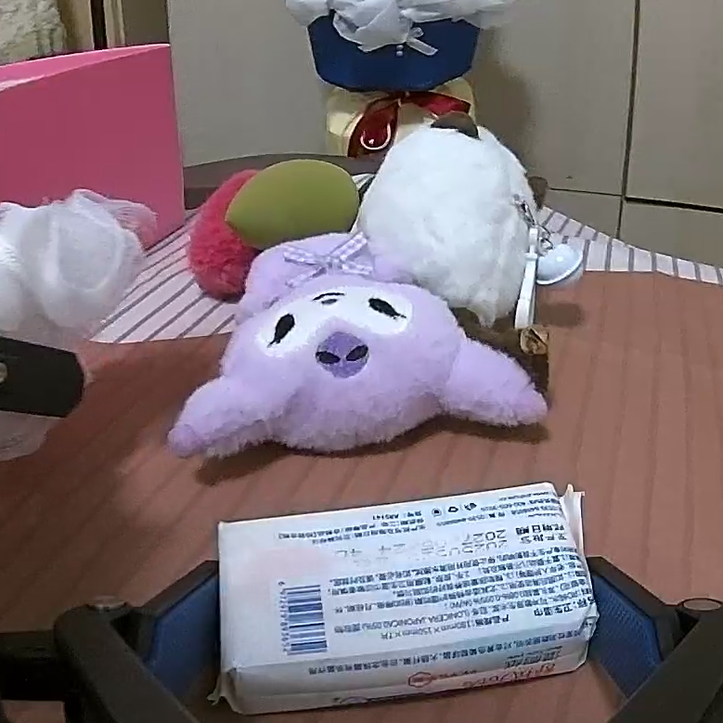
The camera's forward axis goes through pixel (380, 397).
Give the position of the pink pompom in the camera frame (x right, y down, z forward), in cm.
(-7.5, -6.9, 28.1)
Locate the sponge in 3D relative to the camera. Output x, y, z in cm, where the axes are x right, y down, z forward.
(-9.0, -3.7, 16.0)
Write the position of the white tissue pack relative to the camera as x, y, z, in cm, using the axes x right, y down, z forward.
(0.1, 3.1, 12.3)
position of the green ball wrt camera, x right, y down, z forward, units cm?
(-3.8, -8.1, 25.8)
